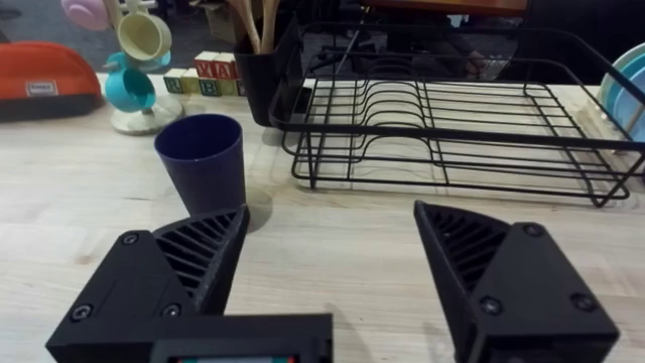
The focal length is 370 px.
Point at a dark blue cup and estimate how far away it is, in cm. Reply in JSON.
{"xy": [198, 142], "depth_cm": 37.0}
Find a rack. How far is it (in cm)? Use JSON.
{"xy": [428, 146], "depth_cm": 48.7}
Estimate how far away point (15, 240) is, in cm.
37.1
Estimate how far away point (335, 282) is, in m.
0.33
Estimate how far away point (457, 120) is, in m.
0.54
